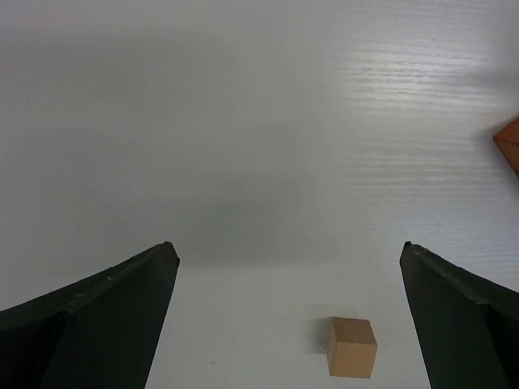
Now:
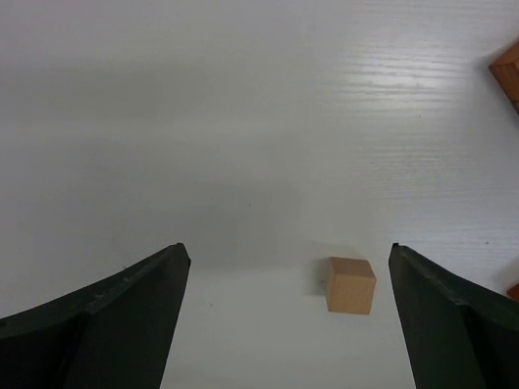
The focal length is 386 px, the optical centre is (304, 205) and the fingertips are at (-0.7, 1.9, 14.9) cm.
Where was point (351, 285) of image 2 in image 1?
[352, 351]
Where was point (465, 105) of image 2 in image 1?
[469, 172]
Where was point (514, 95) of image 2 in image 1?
[518, 167]
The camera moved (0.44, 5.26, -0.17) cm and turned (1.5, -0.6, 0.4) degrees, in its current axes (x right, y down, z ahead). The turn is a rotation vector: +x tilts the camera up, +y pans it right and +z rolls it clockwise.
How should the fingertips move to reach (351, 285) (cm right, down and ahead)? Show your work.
In image 1: (352, 351)
Lens distortion: small
Corrected for the turn = (352, 351) rotated by (-1.5, 0.6, -0.4) degrees = (358, 363)
Shift in y = 363 − 285 = 78 px
Pixels from centre = 363 − 205 = 158 px
Depth = (focal length × move down − pixels from centre × move ahead) / shift = (386 × 5.26 − 158 × (-0.17)) / 78 = (2030.36 − (-26.86)) / 78 = 2057.22 / 78 = 26.4 cm
Right of the camera = (x − centre x) × depth / focal length = (351 − 304) × 26.4 / 386 = 3.2 cm
Down from the camera = (y − centre y) × depth / focal length = (285 − 205) × 26.4 / 386 = 5.5 cm
From the fingertips = (right, down, depth) − fingertips = (3.2, 5.5, 26.4) − (-0.7, 1.9, 14.9) = (3.9, 3.6, 11.5) cm
Between the fingers? no
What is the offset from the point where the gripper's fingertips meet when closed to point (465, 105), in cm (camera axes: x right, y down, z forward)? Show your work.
In image 1: (469, 172)
Lens distortion: small
Corrected for the turn = (469, 172) rotated by (-1.5, 0.6, -0.4) degrees = (473, 181)
Shift in y = 181 − 105 = 76 px
Pixels from centre = 181 − 205 = -24 px
Depth = (focal length × move down − pixels from centre × move ahead) / shift = (386 × 5.26 − (-24) × (-0.17)) / 76 = (2030.36 − 4.08) / 76 = 2026.28 / 76 = 26.7 cm
Right of the camera ≈ 11.3 cm
Down from the camera ≈ -7.0 cm
From the fingertips = (right, down, depth) − fingertips = (11.3, -7.0, 26.7) − (-0.7, 1.9, 14.9) = (12.0, -8.9, 11.8) cm
Between the fingers? no
